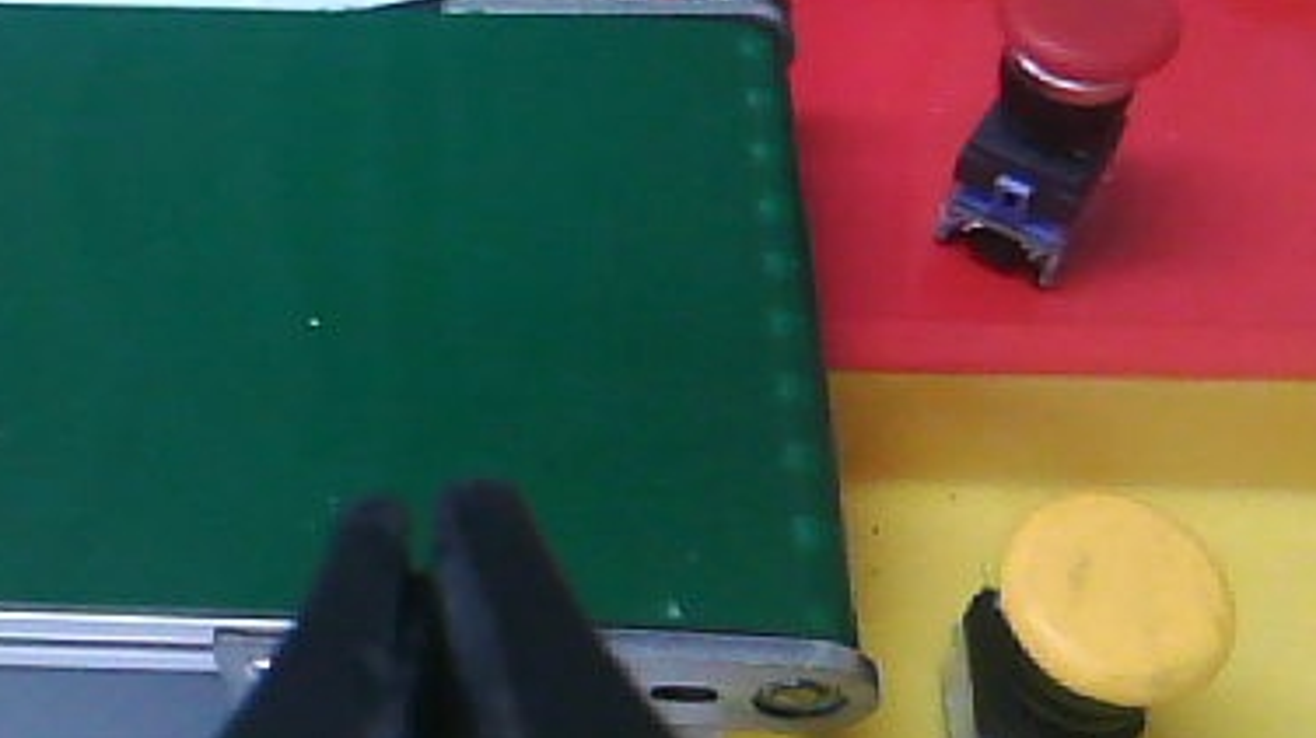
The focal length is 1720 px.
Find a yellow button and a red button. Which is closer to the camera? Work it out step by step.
Yellow button: pixel (1111, 592), depth ≈ 29.2 cm
Red button: pixel (1097, 22), depth ≈ 37.1 cm
Comparison: 29.2 < 37.1
Answer: yellow button
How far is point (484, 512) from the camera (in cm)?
10.8
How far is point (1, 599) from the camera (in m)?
0.304
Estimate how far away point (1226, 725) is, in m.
0.351
